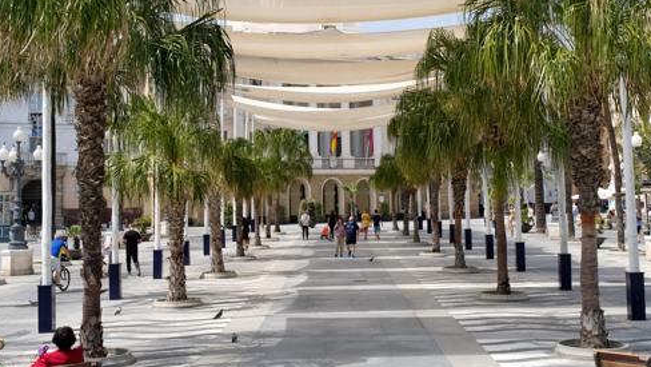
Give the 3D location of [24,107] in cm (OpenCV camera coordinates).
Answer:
(-2425, -614, 6106)

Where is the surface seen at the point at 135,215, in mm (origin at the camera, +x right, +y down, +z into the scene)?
(-16036, 2698, 63729)

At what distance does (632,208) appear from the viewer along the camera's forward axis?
12688 mm

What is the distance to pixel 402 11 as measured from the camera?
56.8ft

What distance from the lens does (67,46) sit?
31.1 feet

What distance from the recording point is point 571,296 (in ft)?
55.0

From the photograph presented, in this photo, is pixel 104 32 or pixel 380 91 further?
pixel 380 91

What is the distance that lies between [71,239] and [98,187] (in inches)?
1331

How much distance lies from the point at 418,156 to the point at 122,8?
14.5 m

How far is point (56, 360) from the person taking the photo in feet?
24.9

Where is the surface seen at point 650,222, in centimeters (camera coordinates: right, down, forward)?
(2025, 241, 4622)

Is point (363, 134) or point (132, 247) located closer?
point (132, 247)

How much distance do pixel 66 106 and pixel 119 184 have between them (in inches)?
161

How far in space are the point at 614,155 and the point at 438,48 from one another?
52.2 ft

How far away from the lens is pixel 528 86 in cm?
1172

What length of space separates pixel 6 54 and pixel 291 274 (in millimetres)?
15928

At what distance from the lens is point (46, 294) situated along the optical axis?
1287 cm

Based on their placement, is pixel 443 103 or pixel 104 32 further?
pixel 443 103

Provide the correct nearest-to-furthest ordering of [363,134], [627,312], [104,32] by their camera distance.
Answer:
1. [104,32]
2. [627,312]
3. [363,134]

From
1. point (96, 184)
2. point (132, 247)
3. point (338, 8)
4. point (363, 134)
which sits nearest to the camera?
point (96, 184)

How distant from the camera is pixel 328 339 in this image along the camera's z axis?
11971 mm

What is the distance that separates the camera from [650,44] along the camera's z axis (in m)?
9.26

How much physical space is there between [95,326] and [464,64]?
23.4 feet
